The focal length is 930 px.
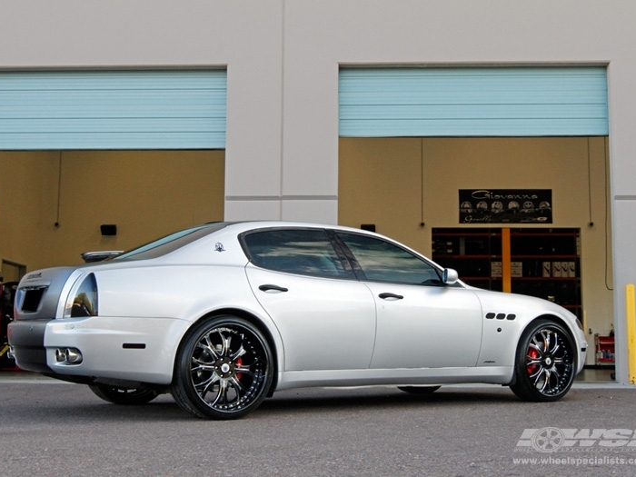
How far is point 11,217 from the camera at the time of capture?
60.2ft

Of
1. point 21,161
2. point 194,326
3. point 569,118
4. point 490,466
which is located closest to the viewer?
point 490,466

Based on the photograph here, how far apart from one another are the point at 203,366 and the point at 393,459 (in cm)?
174

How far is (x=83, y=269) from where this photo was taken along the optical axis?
5824mm

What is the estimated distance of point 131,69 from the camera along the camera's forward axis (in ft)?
35.6

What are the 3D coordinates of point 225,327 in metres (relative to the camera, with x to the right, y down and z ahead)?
(-0.59, 0.57, 5.96)

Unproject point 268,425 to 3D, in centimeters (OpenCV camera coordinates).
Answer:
(-30, 115, 573)

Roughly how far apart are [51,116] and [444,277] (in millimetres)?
5939

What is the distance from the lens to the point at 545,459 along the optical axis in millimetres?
4520

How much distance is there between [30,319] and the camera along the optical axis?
19.5ft

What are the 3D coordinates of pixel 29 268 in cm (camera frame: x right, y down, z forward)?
(-593, 62, 1916)

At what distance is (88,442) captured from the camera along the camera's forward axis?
16.3ft

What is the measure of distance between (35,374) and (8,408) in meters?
6.29

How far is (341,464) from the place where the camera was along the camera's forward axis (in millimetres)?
4320

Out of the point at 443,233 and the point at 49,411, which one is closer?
the point at 49,411

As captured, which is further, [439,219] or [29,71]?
[439,219]

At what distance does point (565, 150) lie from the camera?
18.7m

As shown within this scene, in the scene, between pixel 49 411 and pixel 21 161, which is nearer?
pixel 49 411

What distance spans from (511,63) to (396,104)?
138 centimetres

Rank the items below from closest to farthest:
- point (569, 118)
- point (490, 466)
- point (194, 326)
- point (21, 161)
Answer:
point (490, 466), point (194, 326), point (569, 118), point (21, 161)

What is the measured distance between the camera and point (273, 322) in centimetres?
612

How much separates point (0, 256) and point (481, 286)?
9.35m

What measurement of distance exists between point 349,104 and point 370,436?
6087 millimetres
